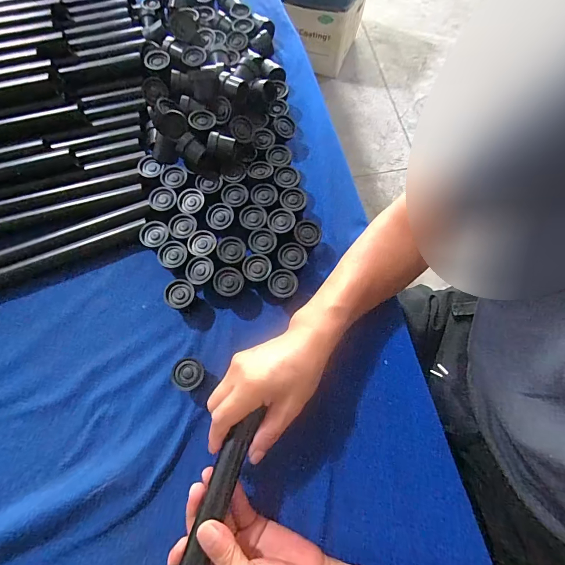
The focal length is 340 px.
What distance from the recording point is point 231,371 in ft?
1.07

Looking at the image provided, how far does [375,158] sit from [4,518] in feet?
4.61

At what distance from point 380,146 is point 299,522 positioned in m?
1.36

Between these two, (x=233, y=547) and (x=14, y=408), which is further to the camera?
(x=14, y=408)

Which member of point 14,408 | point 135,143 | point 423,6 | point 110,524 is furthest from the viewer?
point 423,6

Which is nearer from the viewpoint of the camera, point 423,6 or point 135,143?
point 135,143

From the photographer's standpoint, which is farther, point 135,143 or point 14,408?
point 135,143

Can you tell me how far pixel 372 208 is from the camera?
1.25 meters

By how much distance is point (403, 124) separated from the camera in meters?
1.41

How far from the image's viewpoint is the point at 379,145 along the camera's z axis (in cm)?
137.6

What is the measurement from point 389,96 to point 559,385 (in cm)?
149.3

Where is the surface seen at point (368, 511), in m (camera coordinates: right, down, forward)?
(0.090, 0.242, 0.358)

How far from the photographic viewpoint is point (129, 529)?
1.120 ft

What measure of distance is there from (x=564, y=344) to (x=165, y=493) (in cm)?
39.2

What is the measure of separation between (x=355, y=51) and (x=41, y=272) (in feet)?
5.32

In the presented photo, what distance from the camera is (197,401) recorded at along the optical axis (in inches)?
15.10

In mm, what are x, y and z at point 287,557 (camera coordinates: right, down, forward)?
(4, 242, 299)

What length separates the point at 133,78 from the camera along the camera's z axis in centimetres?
50.0

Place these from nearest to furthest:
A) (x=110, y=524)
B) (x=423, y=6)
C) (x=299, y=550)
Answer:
(x=299, y=550) < (x=110, y=524) < (x=423, y=6)

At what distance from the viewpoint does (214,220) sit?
43.4 centimetres

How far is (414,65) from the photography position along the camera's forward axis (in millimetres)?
1507

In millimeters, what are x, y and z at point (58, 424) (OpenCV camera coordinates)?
(-246, 156, 373)

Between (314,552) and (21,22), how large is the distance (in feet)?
2.53
